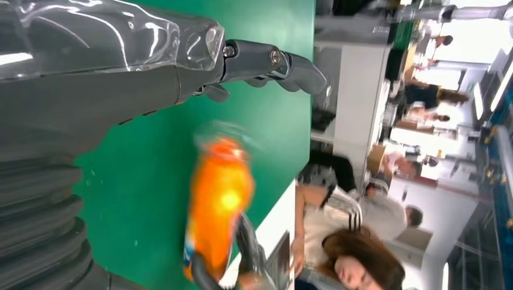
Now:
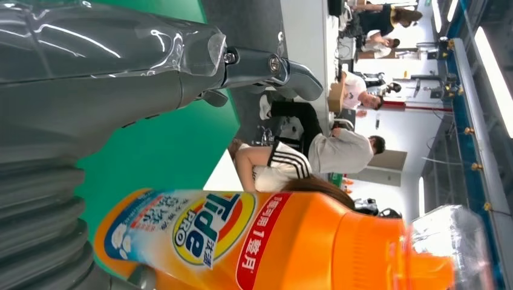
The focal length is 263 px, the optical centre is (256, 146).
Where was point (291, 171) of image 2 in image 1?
[343, 218]
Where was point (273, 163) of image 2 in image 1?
[326, 206]
